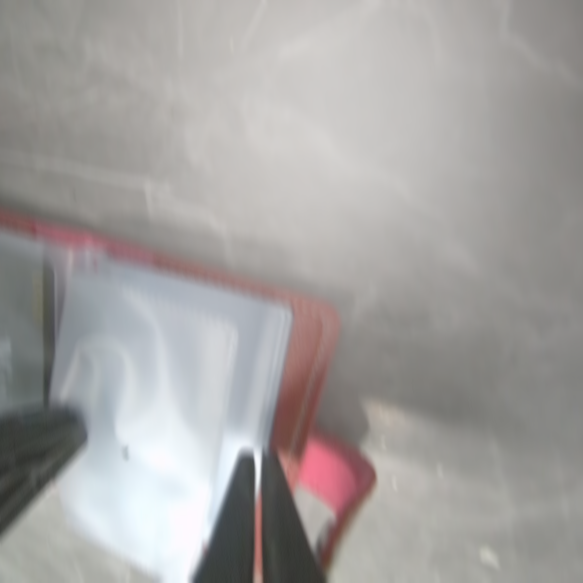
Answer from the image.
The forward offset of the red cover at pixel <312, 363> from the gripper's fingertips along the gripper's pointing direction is 0.5 in.
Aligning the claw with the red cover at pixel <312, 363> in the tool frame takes 0.7 in to the right and 1.0 in up.
